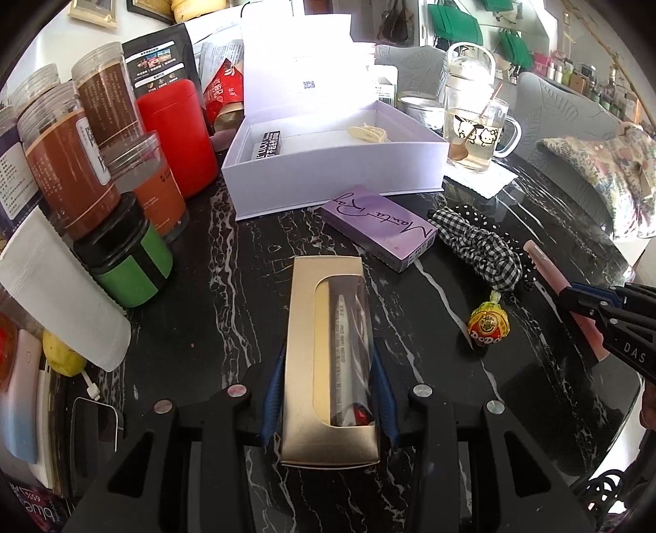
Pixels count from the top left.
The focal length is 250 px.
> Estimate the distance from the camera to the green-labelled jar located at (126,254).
It's 143 mm away.
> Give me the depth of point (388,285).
174 mm or so.
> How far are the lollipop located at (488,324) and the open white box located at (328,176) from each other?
Roughly 179 mm in a straight line.
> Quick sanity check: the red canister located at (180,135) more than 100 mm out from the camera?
yes
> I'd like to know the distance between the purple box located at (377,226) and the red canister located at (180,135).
Roughly 245 mm in a straight line.
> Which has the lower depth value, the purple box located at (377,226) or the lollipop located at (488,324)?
The lollipop.
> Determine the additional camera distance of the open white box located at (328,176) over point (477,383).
It's 97 mm deeper.
